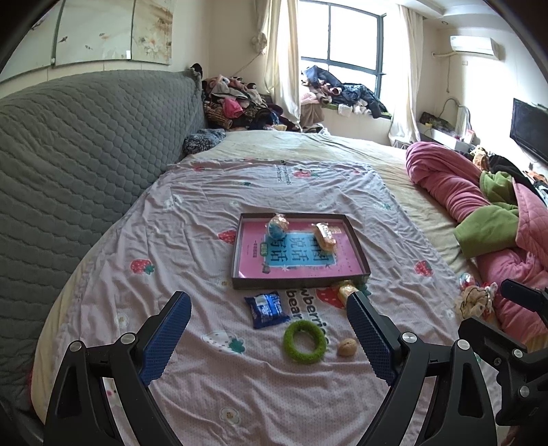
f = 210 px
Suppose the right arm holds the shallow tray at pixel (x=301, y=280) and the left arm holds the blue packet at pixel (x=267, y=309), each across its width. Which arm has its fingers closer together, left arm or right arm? left arm
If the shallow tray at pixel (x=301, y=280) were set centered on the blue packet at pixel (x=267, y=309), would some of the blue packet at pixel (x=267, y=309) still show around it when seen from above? no
